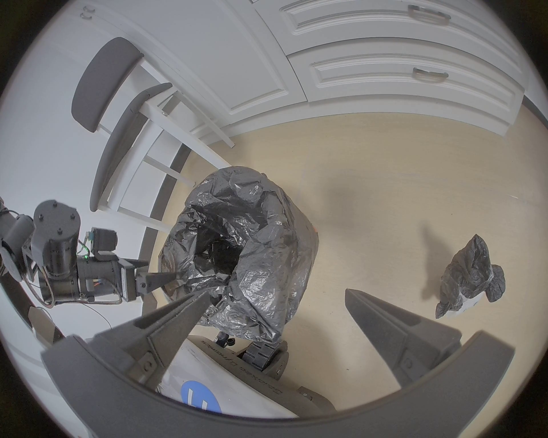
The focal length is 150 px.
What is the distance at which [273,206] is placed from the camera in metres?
0.157

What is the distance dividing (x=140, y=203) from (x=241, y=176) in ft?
3.423

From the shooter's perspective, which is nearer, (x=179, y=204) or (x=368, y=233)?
(x=368, y=233)

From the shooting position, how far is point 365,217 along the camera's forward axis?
1.066 ft

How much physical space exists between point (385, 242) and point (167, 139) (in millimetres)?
1351

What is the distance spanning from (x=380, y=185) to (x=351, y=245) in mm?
173

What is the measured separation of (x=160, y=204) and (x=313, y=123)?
1.085 metres

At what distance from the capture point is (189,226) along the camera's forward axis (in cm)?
22.6

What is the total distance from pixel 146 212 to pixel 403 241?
1309 mm

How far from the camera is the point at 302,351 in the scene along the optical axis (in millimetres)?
292

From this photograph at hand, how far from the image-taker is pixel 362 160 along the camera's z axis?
14.43 inches

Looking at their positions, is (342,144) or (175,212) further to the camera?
(175,212)

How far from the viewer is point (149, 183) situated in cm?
82.1

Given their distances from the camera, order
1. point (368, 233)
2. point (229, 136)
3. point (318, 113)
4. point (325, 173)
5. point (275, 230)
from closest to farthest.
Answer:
point (275, 230) < point (368, 233) < point (325, 173) < point (318, 113) < point (229, 136)

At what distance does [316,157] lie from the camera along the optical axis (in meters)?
0.446

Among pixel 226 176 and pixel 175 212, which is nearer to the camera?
pixel 226 176

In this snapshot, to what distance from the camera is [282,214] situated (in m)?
0.153

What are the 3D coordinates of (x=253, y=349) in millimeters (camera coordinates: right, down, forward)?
(-43, 273, 248)

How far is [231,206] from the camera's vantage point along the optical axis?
0.741ft

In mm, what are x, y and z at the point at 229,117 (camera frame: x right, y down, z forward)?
(-206, -480, 601)

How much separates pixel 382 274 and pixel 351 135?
417 mm

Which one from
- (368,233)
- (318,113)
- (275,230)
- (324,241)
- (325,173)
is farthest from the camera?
(318,113)

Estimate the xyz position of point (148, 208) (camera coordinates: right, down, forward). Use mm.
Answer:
(-873, -79, 842)
